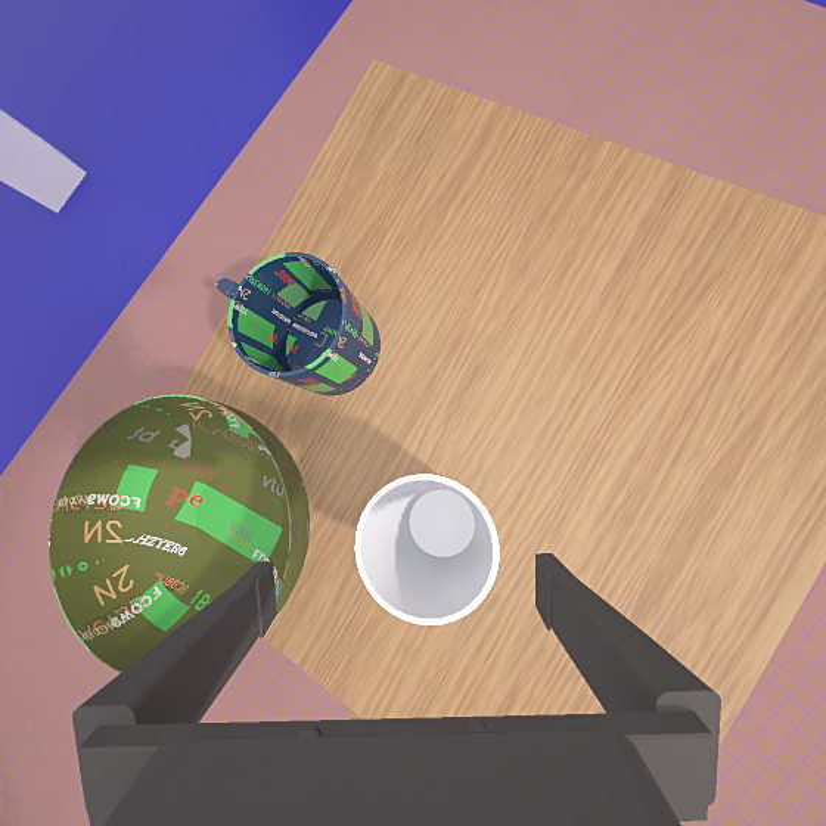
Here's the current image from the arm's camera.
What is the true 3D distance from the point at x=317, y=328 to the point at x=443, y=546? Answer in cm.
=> 18.4 centimeters.
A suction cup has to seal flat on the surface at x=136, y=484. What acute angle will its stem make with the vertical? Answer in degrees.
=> 53°.
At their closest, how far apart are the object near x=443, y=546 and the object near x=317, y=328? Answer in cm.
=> 8.0 centimeters.
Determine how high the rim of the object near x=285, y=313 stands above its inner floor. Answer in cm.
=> 6.4 centimeters.
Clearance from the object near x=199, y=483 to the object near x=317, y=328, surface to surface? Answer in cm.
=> 2.8 centimeters.
